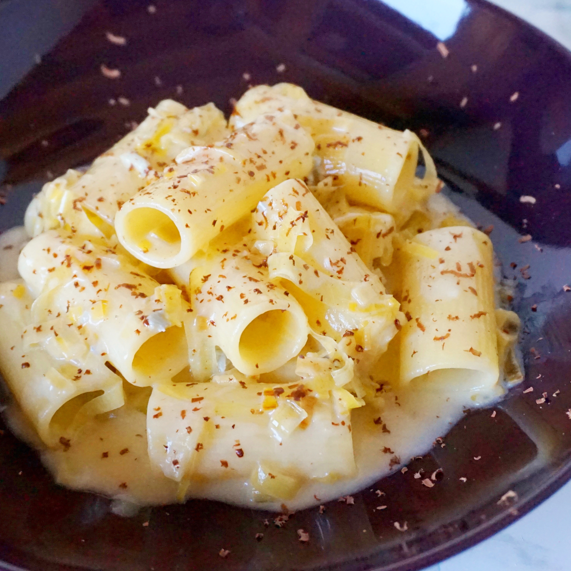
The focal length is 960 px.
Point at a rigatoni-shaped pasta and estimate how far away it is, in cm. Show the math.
Location: (350, 149)
Edge pixels: (249, 89), (425, 193)
Size in the image = sqrt((425 - 249)^2 + (193 - 89)^2) = 204 px
Actual size: about 5.2 cm
Distance from the camera = focal length * actual size / size in the image = 960 * 5.2 / 204 = 24.5 cm
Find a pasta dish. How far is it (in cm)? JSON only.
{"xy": [242, 309], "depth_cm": 20.6}
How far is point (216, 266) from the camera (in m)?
0.219
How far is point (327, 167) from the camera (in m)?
0.245
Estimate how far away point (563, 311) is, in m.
0.221
